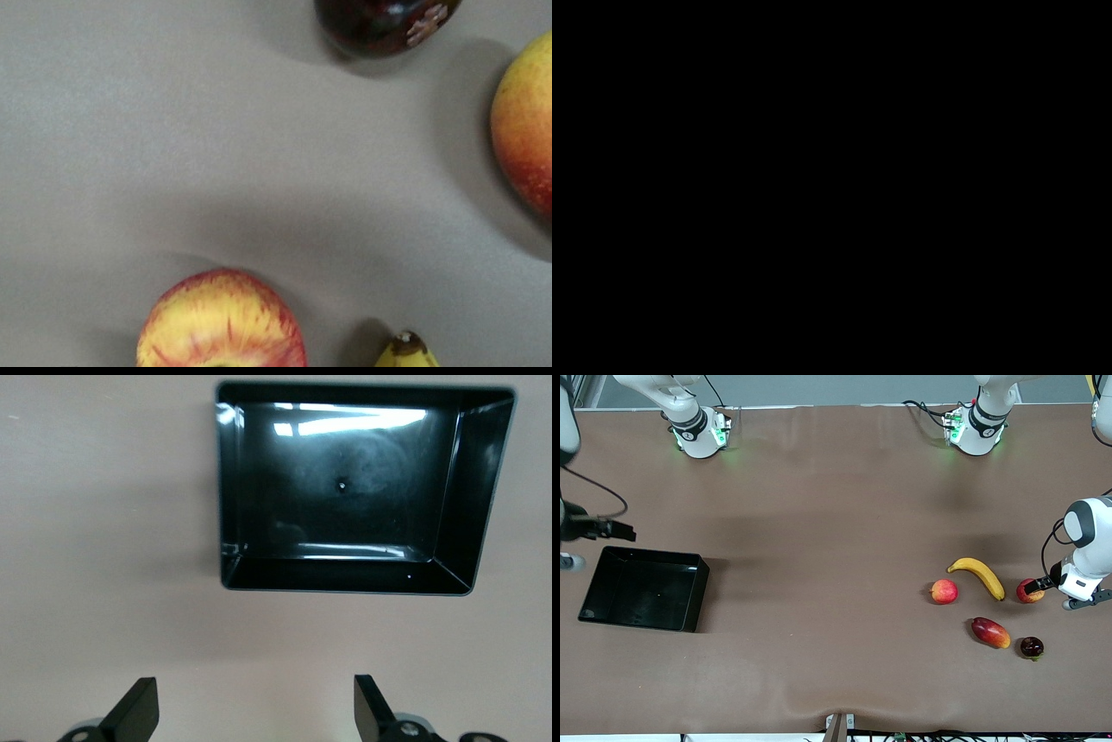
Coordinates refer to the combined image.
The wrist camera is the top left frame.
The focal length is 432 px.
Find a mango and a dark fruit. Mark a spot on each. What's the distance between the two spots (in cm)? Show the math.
Mango: pixel (547, 127), depth ≈ 17.2 cm
Dark fruit: pixel (388, 0), depth ≈ 15.9 cm
Difference across the image ≈ 8.2 cm
Depth difference = 17.2 - 15.9 = 1.3 cm
Distance = √(difference across the image² + depth difference²) = √(8.2² + 1.3²) = 8.3 cm
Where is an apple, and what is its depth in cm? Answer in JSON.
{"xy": [221, 364], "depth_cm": 16.3}
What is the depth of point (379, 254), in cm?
21.9
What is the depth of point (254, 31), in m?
0.205
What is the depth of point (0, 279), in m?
0.219
